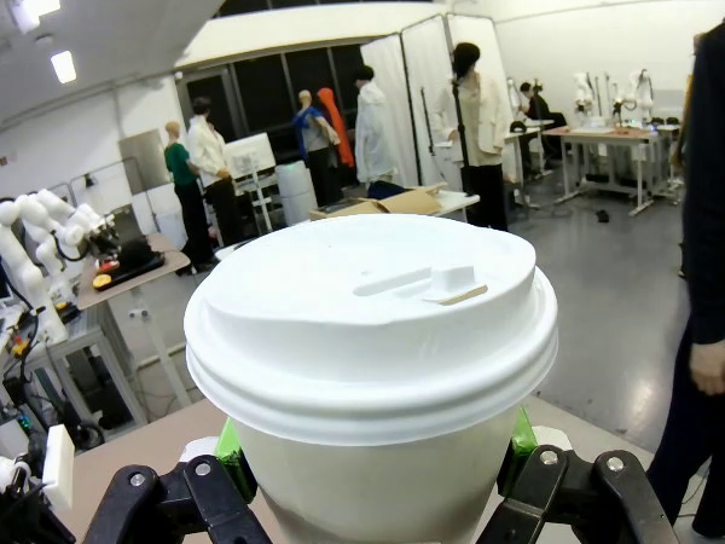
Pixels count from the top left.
Range to the spot at pixel x=178, y=220 (m)?
=> 5.59m.
Check which of the spot at pixel x=248, y=213 and the spot at pixel x=0, y=322 is farther from the camera.
=> The spot at pixel x=248, y=213.
From the camera, how far is the spot at pixel x=627, y=55 (m)?
=> 4.22m.
Depth estimate for the spot at pixel x=639, y=22, please. Report lengths in m.
=> 3.91m.
Which one is closer up, the spot at pixel x=381, y=209 or the spot at pixel x=187, y=1?
=> The spot at pixel x=381, y=209.
Distance of the spot at pixel x=381, y=209 relative to the spot at pixel x=187, y=1 (m)?
=> 2.87m.
The spot at pixel x=639, y=22 and the spot at pixel x=178, y=220: distance (m)?
=> 6.47m.
